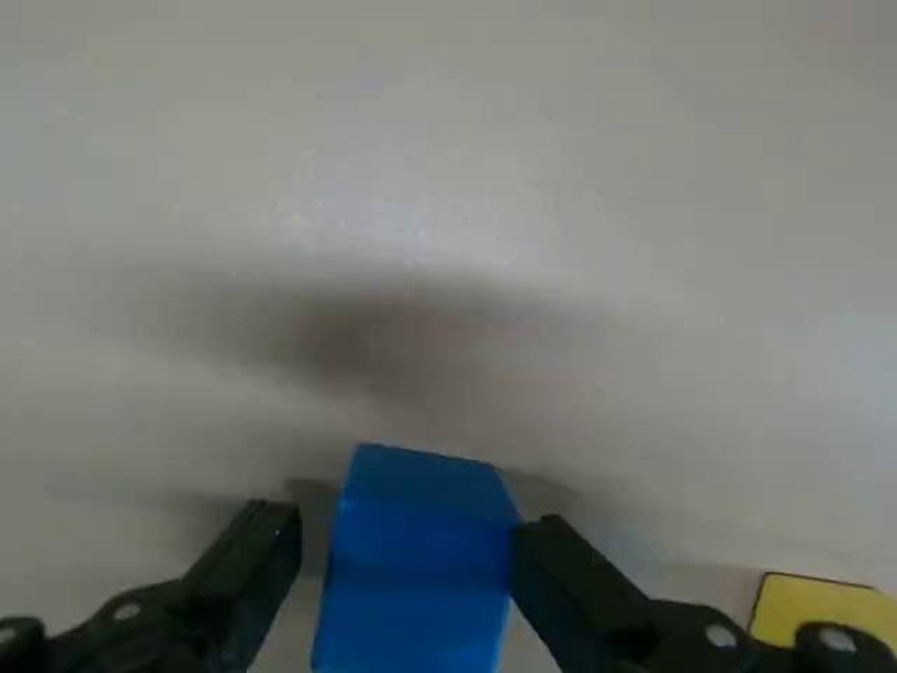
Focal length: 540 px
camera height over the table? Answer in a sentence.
The camera is 17.8 cm above the table.

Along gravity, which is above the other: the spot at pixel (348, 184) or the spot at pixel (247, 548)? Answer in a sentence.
Of the spot at pixel (348, 184) and the spot at pixel (247, 548), the spot at pixel (247, 548) is higher.

